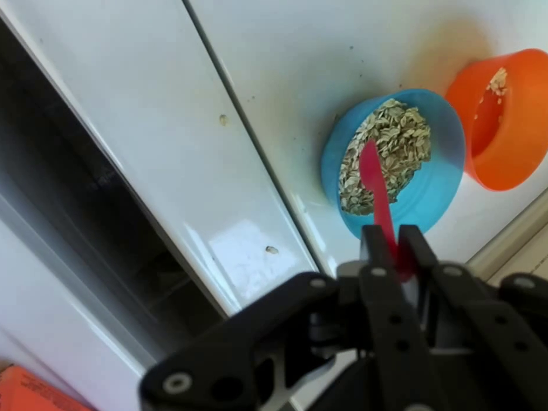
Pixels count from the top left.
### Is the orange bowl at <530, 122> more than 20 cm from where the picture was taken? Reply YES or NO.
YES

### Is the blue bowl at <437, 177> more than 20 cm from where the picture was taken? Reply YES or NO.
YES

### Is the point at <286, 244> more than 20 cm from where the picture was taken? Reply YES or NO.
YES

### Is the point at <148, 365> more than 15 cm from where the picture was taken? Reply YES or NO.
YES

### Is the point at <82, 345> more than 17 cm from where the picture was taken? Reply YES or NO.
YES

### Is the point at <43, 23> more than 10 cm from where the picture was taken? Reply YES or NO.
YES

